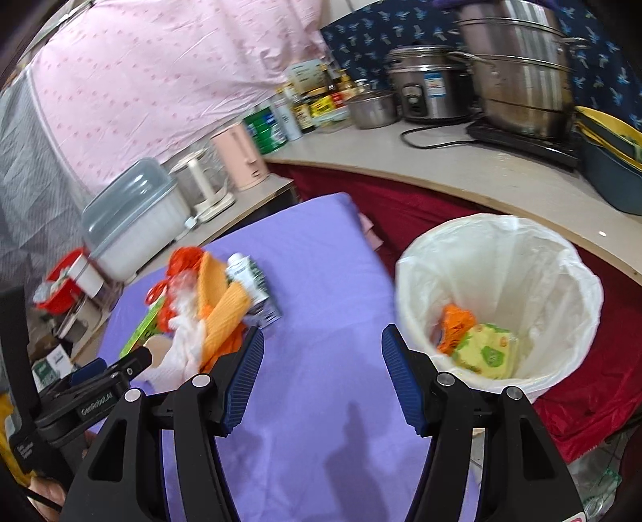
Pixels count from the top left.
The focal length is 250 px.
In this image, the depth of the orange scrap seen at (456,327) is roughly 37.7 cm.
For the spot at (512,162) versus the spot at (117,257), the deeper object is the spot at (117,257).
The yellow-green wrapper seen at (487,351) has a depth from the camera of 31.7 cm.
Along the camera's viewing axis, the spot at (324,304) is 32.1 cm out.
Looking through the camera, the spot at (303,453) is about 19.1 cm away.
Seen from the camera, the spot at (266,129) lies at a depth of 85.2 cm.
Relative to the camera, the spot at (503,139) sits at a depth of 35.9 cm.
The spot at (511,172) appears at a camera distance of 33.1 cm.
